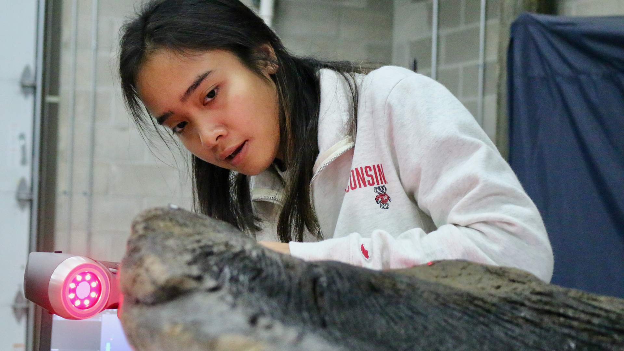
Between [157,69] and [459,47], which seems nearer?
[157,69]

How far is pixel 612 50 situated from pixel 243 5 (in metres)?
1.31

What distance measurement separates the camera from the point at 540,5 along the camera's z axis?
222cm

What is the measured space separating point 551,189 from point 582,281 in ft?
1.02

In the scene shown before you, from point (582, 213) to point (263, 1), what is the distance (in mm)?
1649

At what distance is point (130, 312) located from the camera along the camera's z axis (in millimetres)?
313

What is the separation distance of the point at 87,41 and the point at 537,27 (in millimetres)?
1889

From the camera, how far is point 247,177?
1.28 m

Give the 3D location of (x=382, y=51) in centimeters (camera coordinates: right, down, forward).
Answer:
(36, -63, 288)

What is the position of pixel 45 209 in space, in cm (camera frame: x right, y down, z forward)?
(-119, 15, 251)

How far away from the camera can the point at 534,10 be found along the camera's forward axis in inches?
86.0

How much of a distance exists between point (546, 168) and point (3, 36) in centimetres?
230

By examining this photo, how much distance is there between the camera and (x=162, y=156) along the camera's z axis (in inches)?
97.8

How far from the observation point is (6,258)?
2402 millimetres

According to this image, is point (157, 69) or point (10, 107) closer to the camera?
point (157, 69)

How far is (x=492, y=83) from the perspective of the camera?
7.88ft

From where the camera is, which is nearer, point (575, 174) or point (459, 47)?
point (575, 174)

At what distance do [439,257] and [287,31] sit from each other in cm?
226

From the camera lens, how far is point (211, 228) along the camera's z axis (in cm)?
36

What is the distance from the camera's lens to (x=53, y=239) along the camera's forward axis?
8.23 feet

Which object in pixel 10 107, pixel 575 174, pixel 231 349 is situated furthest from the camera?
pixel 10 107

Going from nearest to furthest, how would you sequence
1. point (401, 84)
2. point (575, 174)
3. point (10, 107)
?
point (401, 84), point (575, 174), point (10, 107)

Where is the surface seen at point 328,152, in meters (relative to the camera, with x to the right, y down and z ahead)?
(0.03, -0.04, 0.94)
